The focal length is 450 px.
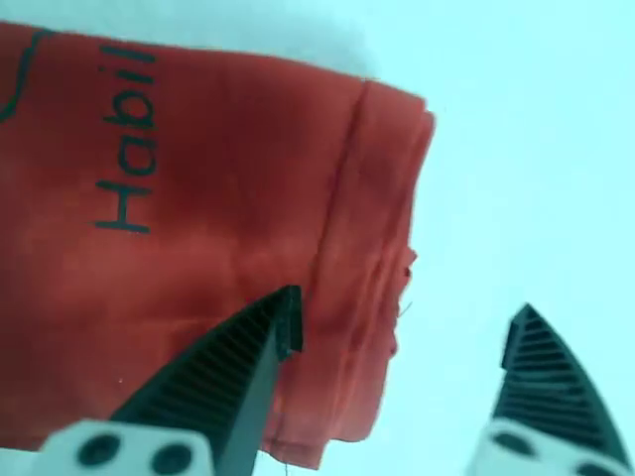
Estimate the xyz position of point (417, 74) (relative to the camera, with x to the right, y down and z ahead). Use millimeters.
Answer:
(32, -59, 161)

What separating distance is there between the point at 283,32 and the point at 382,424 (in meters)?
0.161

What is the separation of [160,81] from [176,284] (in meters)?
0.060

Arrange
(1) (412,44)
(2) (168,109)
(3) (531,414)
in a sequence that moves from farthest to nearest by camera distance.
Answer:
(1) (412,44), (2) (168,109), (3) (531,414)

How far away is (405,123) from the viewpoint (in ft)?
0.456

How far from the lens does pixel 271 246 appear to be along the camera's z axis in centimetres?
14.0

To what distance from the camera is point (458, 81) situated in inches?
6.37

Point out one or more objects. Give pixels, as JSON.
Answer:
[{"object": "red shirt", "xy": [198, 229]}]

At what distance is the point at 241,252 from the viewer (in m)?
0.139

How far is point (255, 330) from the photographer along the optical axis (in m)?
0.110

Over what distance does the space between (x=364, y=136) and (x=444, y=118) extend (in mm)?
44

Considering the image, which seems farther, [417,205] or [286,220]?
[417,205]

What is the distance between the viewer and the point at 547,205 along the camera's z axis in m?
0.173

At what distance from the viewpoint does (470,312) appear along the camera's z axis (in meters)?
0.182

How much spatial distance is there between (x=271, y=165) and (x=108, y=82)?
0.052m

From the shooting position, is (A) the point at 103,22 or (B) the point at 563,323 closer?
(A) the point at 103,22

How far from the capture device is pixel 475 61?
16.1cm

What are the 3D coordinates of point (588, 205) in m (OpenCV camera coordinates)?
(0.101, -0.013, 0.174)
